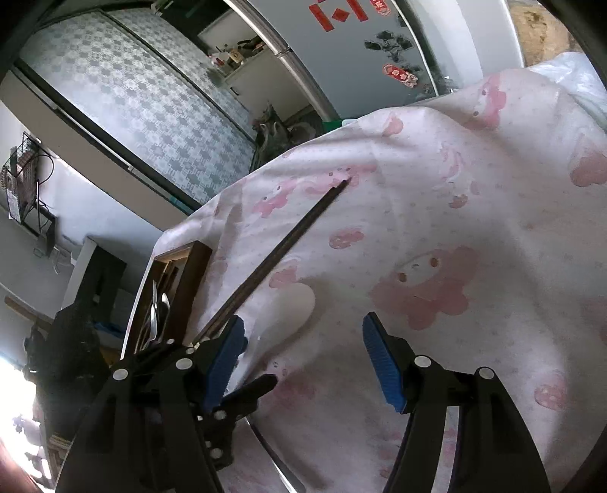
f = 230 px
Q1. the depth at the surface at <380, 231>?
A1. 168 mm

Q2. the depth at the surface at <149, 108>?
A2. 828 mm

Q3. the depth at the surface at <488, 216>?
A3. 113 mm

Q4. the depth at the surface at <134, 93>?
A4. 741 mm

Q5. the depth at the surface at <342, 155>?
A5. 239 mm

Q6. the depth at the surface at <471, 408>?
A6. 51 mm

